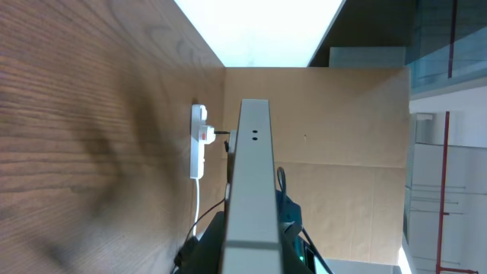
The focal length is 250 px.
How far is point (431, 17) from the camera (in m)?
2.872
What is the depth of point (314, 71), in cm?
103.8
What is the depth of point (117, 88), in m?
0.348
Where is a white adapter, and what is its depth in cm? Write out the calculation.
Location: (203, 136)
Endpoints: (202, 177), (204, 106)
Size in the image = sqrt((204 - 202)^2 + (177 - 106)^2) = 71 px
Real size ≈ 20.3 cm
Distance from the camera = focal length * real size / size in the image = 250 * 20.3 / 71 = 71.5 cm
